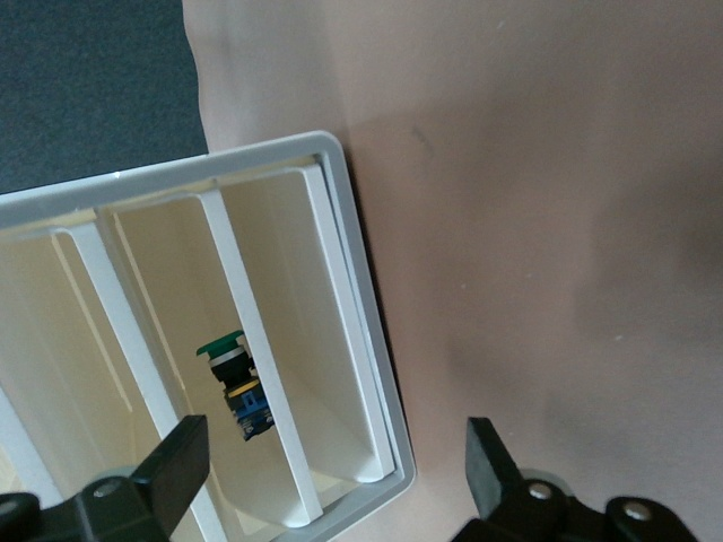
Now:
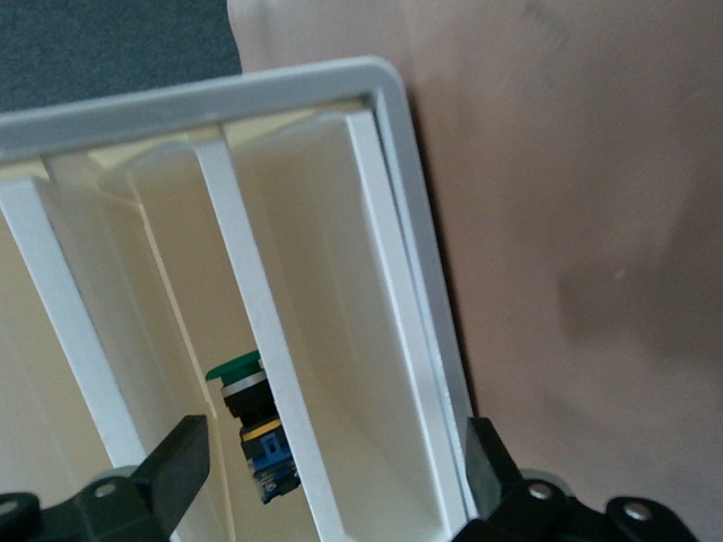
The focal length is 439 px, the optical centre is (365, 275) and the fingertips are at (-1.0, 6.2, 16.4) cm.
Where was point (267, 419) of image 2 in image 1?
[245, 381]
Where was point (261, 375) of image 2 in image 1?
[240, 350]
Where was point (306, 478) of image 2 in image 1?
[280, 426]
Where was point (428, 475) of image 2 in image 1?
[363, 418]
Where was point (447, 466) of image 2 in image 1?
[376, 410]
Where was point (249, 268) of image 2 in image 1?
[237, 277]
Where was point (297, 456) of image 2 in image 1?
[274, 411]
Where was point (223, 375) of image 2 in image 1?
[209, 351]
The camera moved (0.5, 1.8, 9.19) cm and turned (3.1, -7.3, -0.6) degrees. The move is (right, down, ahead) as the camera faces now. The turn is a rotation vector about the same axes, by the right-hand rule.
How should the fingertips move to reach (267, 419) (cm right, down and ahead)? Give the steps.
Match in image 1: (245, 381)
Lens distortion: small
Without the rotation = (245, 381) rotated by (-3.1, 7.3, 0.6) degrees = (301, 402)
Parallax in x = 301 - 267 = 34 px
Pixels from centre = 301 - 365 = -64 px
Depth = (focal length * move right - pixels from centre * move ahead) / parallax = (439 * 0.5 - (-64) * 9.19) / 34 = (219.5 - (-588.16)) / 34 = 807.66 / 34 = 23.8 cm
Right of the camera = (x - centre x) * depth / focal length = (267 - 365) * 23.8 / 439 = -5.3 cm
Down from the camera = (y - centre y) * depth / focal length = (419 - 275) * 23.8 / 439 = 7.8 cm
Offset = (right, down, depth) - fingertips = (-5.3, 7.8, 23.8) - (-1.0, 6.2, 16.4) = (-4.3, 1.6, 7.4) cm
Is that point where the fingertips would close? no
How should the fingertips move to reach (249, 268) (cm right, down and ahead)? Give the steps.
Match in image 1: (237, 277)
Lens distortion: small
Without the rotation = (237, 277) rotated by (-3.1, 7.3, 0.6) degrees = (296, 299)
Parallax in x = 296 - 249 = 47 px
Pixels from centre = 296 - 365 = -69 px
Depth = (focal length * move right - pixels from centre * move ahead) / parallax = (439 * 0.5 - (-69) * 9.19) / 47 = (219.5 - (-634.11)) / 47 = 853.61 / 47 = 18.2 cm
Right of the camera = (x - centre x) * depth / focal length = (249 - 365) * 18.2 / 439 = -4.8 cm
Down from the camera = (y - centre y) * depth / focal length = (268 - 275) * 18.2 / 439 = -0.3 cm
Offset = (right, down, depth) - fingertips = (-4.8, -0.3, 18.2) - (-1.0, 6.2, 16.4) = (-3.8, -6.5, 1.8) cm
Is that point where the fingertips would close? no
